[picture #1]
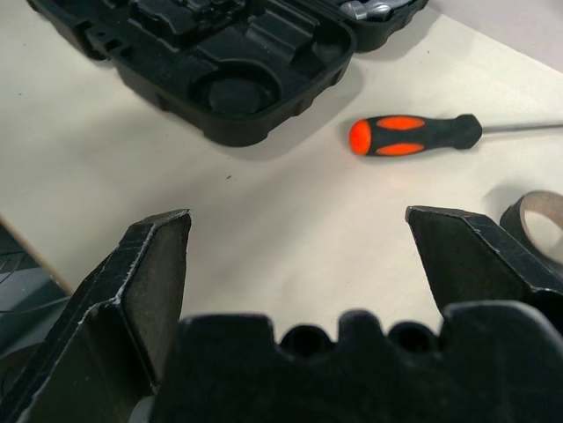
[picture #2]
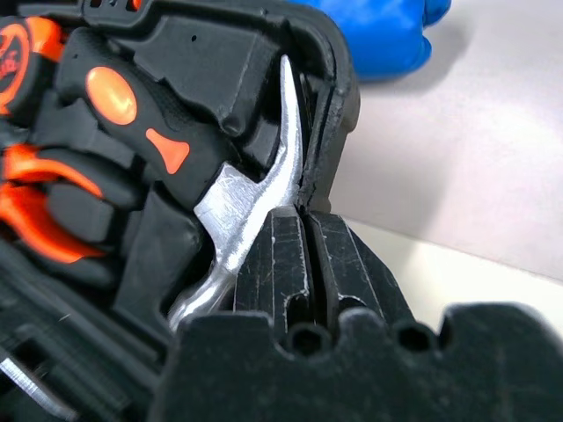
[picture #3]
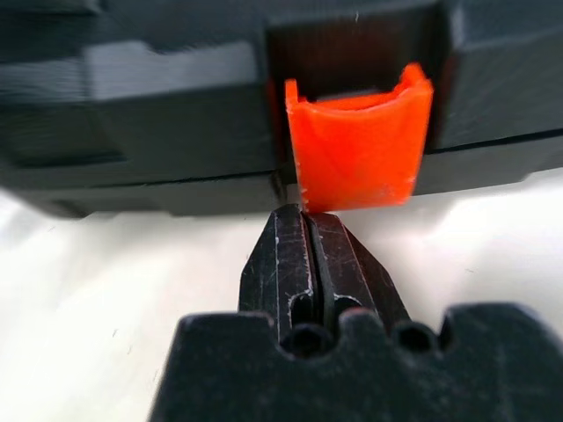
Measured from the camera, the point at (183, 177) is 3.6 inches away.
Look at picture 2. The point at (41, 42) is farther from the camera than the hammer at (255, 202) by 1.6 inches.
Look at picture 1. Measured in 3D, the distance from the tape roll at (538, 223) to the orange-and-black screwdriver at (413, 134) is 4.0 inches.
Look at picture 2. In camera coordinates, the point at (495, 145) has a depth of 7.0 inches.
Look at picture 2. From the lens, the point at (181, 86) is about 5.6 inches away.
